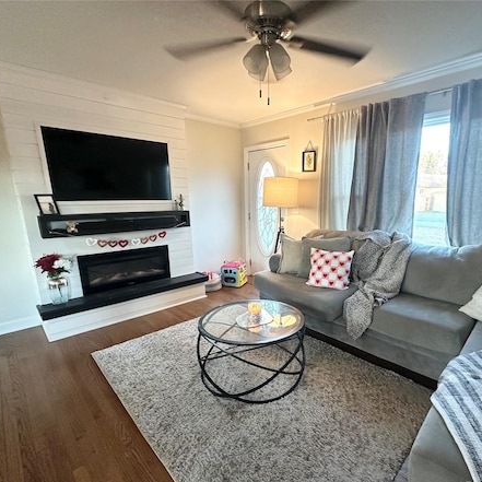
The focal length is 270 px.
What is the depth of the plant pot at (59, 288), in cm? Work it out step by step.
Endpoints: (58, 276), (58, 304)
True size ≈ 27.3 cm
Size in the image = 304 - 276 = 28 px
Depth = focal length · true size / size in the image = 270 · 27.3 / 28 = 263.2 cm
